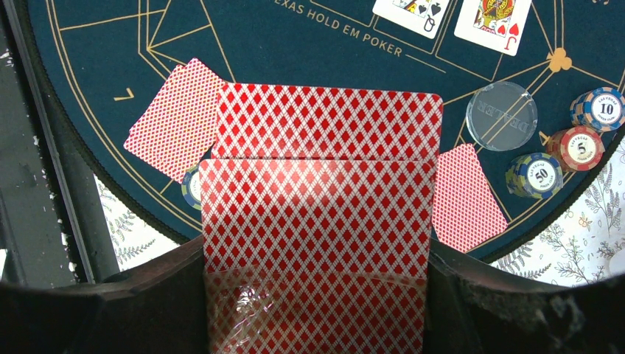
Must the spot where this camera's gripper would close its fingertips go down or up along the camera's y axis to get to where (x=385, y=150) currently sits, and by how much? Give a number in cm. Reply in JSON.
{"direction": "up", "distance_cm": 2.7}

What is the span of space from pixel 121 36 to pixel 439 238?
0.337 metres

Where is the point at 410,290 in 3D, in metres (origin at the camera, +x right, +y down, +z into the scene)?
(0.026, 0.030, 0.088)

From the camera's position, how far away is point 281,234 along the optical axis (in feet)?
0.288

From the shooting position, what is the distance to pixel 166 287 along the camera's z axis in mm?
71

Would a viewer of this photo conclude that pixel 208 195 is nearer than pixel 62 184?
Yes

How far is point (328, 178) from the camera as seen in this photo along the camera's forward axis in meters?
0.086

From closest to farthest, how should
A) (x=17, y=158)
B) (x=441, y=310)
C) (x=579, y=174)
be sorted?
(x=441, y=310)
(x=17, y=158)
(x=579, y=174)

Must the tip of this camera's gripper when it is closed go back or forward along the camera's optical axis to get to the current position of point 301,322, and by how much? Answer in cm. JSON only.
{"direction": "back", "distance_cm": 5.9}

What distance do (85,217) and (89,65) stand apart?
13.6 cm

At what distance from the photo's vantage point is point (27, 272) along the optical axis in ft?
0.896

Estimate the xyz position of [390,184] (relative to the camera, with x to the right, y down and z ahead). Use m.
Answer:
(0.020, 0.001, 0.086)

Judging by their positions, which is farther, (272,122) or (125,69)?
(125,69)

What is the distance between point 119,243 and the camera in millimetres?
279

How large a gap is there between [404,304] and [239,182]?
0.057 m

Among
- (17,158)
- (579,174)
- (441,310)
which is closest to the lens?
(441,310)

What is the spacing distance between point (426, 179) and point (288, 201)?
38 millimetres

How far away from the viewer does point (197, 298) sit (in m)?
0.087

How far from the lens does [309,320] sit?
0.296 feet

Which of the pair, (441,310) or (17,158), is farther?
(17,158)

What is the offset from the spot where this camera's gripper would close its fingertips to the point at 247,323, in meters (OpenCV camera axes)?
(-0.019, 0.023, -0.058)

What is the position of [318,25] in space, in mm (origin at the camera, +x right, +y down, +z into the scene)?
(2, -141, 289)

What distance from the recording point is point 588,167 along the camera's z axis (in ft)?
0.921

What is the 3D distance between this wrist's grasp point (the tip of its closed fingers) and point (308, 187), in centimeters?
6.5

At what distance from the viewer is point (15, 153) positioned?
0.275m

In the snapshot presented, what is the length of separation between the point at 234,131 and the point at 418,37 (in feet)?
0.866

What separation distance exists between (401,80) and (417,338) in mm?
249
